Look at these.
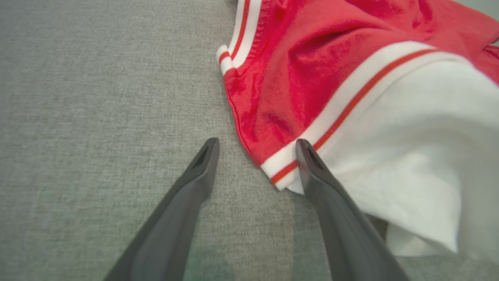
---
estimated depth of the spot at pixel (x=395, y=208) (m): 0.078
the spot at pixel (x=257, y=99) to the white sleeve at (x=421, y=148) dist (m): 0.079
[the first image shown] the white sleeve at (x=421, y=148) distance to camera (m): 0.078
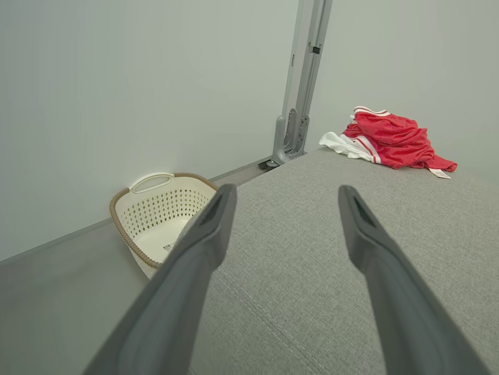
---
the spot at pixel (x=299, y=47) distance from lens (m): 0.833
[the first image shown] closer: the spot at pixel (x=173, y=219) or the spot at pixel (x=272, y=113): spot at pixel (x=173, y=219)
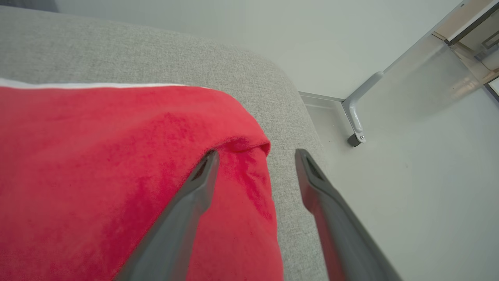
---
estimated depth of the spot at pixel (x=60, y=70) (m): 0.140
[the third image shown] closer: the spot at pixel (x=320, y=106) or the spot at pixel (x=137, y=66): spot at pixel (x=137, y=66)
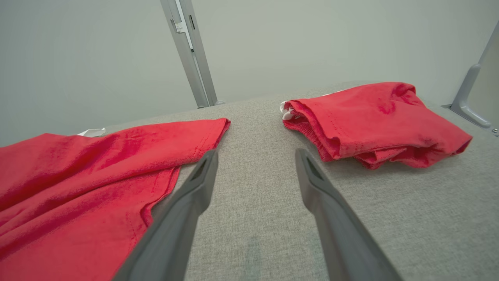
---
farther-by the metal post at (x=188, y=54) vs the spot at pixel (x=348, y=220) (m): 0.508
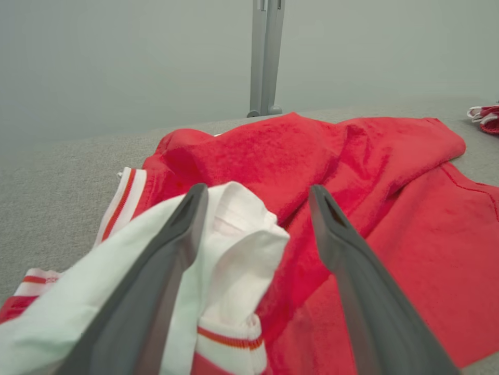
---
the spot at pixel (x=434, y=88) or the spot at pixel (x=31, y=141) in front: spot at pixel (x=31, y=141)
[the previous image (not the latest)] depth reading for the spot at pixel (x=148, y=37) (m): 0.531
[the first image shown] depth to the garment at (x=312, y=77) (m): 0.100
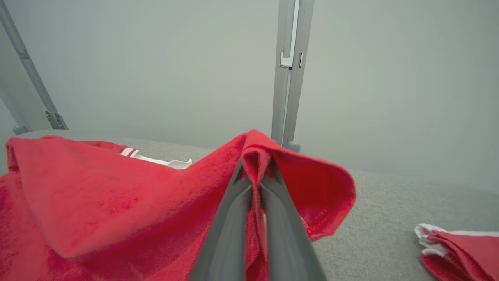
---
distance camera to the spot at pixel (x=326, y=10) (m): 0.429
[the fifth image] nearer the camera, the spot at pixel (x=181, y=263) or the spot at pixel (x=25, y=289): spot at pixel (x=181, y=263)
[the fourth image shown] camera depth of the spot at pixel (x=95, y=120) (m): 0.657
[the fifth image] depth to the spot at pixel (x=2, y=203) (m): 0.208
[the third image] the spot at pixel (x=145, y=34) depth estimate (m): 0.207
